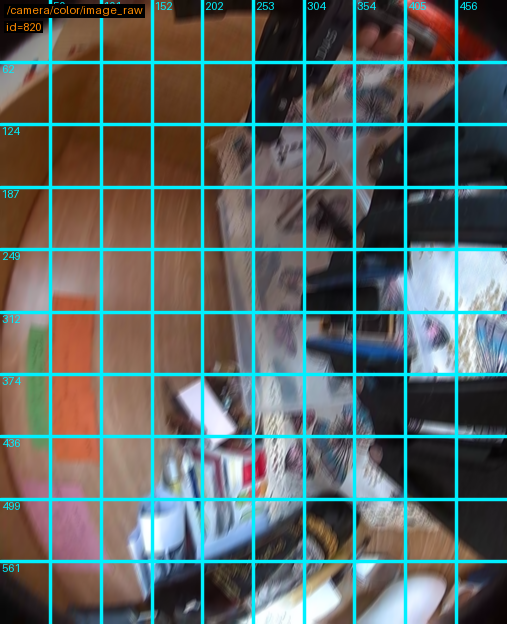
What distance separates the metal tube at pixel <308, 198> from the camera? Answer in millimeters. 258 mm
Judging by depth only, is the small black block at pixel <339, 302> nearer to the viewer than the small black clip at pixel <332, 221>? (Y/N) Y
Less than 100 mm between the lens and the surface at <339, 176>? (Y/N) N
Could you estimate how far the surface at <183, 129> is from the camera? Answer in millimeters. 337 mm
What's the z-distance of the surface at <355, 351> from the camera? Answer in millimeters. 79 mm
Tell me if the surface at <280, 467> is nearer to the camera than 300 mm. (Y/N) Y
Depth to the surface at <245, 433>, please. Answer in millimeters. 245 mm
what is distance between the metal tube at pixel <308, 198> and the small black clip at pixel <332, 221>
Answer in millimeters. 58 mm
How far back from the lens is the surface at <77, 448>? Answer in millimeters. 187 mm
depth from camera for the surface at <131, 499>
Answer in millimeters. 200 mm
